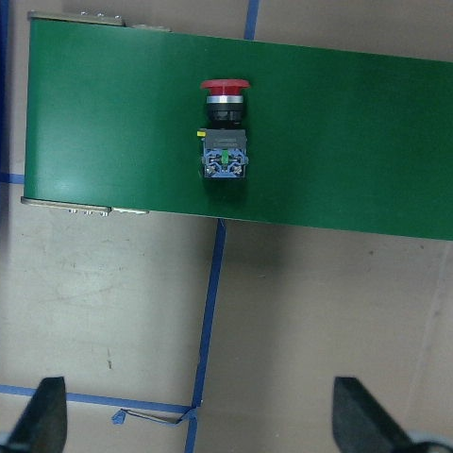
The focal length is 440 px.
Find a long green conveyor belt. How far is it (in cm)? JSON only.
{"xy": [359, 136], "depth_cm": 37.7}
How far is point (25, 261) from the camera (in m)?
0.467
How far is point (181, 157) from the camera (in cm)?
38.0
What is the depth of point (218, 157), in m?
0.351
